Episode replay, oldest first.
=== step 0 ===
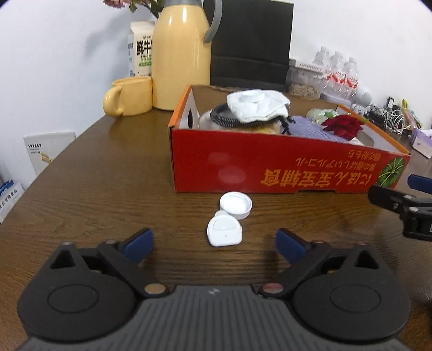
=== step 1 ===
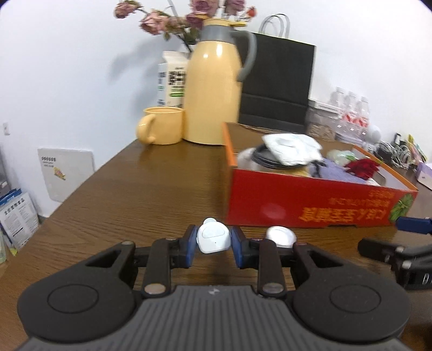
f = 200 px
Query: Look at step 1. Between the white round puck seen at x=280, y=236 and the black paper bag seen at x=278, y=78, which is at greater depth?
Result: the black paper bag
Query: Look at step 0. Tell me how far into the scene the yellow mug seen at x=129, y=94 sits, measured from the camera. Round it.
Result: about 37 cm
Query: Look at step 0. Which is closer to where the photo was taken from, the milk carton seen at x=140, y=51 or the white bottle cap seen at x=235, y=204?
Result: the white bottle cap
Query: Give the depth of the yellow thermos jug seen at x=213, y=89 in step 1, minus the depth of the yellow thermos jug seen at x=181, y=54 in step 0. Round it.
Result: 6 cm
